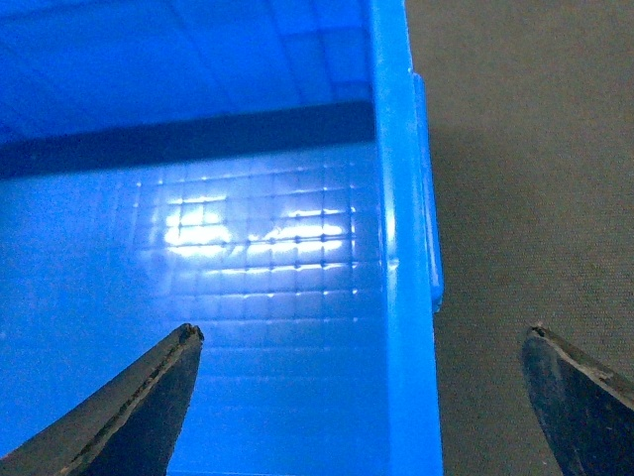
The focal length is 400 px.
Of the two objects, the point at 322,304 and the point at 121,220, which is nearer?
the point at 322,304

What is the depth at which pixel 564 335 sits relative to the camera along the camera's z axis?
272 millimetres

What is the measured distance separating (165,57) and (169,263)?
6.33 inches

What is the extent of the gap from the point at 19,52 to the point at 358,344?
326 mm

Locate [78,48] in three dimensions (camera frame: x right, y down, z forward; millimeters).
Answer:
(-179, -144, 286)

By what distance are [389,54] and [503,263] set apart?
0.198 m

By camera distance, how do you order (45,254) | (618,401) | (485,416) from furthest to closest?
(45,254), (485,416), (618,401)

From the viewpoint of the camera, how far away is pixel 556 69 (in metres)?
0.356

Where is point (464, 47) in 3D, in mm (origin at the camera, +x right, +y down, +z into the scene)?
(136, -195, 385)

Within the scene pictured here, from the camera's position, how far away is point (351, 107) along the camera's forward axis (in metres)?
0.345

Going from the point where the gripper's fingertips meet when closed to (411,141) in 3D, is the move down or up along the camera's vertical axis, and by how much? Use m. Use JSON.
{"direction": "up", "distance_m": 0.061}

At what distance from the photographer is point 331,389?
0.276 meters

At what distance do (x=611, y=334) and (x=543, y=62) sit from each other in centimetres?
24.7

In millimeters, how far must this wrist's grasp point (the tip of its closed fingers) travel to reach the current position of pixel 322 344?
192

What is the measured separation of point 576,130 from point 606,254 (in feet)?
0.364

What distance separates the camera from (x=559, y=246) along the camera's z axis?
0.968ft

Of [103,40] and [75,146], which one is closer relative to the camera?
[103,40]

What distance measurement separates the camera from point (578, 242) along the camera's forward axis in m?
0.294

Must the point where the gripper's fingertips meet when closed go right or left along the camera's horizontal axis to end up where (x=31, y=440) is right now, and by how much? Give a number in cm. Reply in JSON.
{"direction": "left", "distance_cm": 5.6}

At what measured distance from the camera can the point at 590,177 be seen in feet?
1.019

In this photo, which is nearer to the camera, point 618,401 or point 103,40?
point 618,401

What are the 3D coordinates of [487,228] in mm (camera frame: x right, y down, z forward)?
(127, -14, 310)

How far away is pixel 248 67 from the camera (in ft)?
0.986

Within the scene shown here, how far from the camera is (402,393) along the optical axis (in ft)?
0.372

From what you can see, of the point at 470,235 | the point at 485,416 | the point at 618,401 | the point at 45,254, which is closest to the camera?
the point at 618,401

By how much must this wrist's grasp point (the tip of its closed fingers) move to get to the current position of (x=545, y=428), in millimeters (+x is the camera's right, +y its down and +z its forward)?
(41, 19, -11)

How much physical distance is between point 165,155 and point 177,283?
12.7cm
